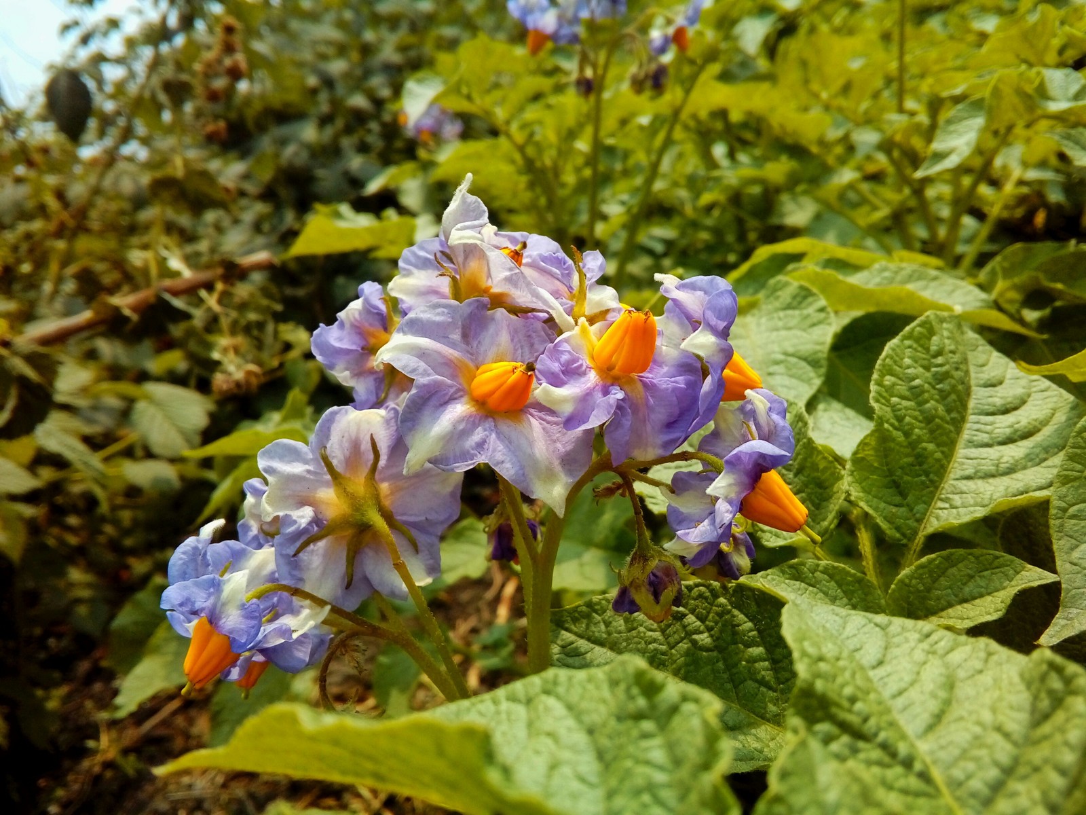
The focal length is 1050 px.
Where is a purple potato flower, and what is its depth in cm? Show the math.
Position in the image: (474, 411)
Edges: (410, 313), (565, 509)
Span in the image = √((565 - 410)² + (509 - 313)²) = 250 px
Physical span ≈ 4.0 cm
Distance = focal length × physical span / span in the image = 1050 × 4.0 / 250 = 16.8 cm
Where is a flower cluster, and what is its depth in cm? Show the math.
Position in the image: (502, 411)
Edges: (172, 563), (732, 350)
Span in the image = √((732 - 172)² + (563 - 350)²) = 599 px
Physical span ≈ 9.9 cm
Distance = focal length × physical span / span in the image = 1050 × 9.9 / 599 = 17.4 cm
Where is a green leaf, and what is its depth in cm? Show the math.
Position in the image: (906, 293)
Edges: (791, 274), (1036, 335)
Span in the image = √((1036 - 791)² + (335 - 274)²) = 252 px
Physical span ≈ 5.7 cm
Distance = focal length × physical span / span in the image = 1050 × 5.7 / 252 = 23.8 cm
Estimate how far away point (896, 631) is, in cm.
15.6
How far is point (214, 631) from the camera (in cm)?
17.5
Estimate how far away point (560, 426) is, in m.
0.17
